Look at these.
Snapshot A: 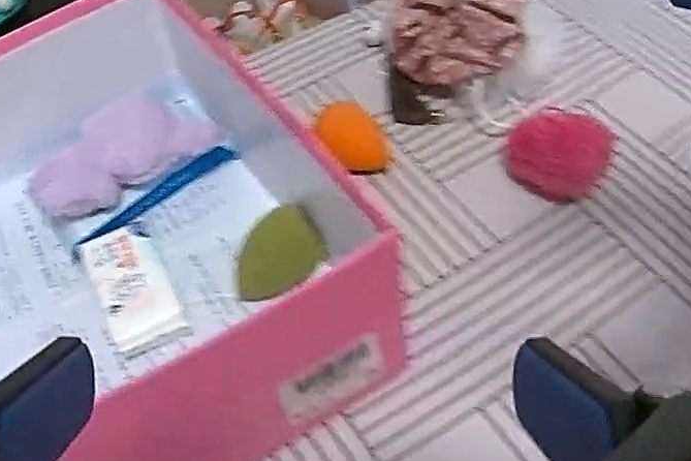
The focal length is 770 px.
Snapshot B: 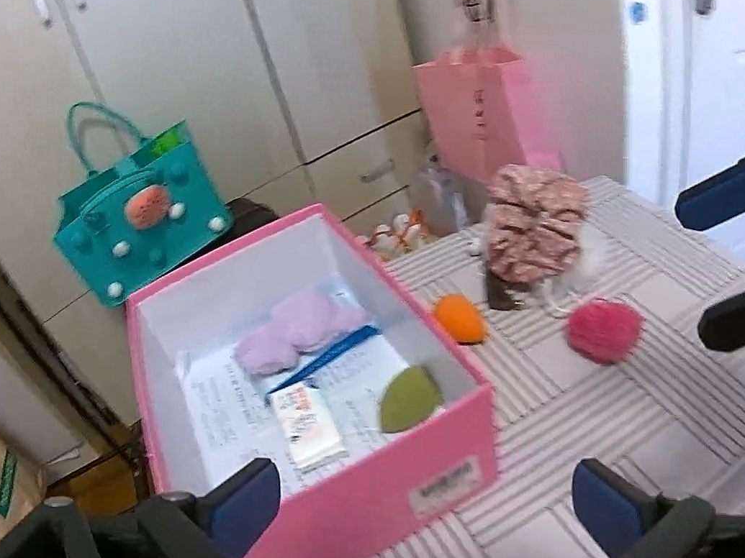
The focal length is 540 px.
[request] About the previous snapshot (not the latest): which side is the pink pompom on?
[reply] right
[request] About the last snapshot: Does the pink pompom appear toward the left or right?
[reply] right
